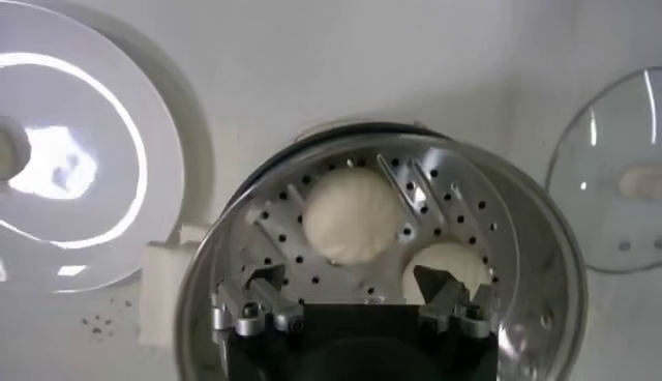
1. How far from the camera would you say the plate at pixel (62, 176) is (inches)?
15.6
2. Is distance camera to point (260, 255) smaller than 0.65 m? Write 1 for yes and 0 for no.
1
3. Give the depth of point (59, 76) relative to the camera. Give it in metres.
0.367
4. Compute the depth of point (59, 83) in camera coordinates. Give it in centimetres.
36.9
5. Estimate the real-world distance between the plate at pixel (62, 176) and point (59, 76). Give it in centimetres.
11.4
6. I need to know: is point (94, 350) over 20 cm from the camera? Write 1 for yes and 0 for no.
1
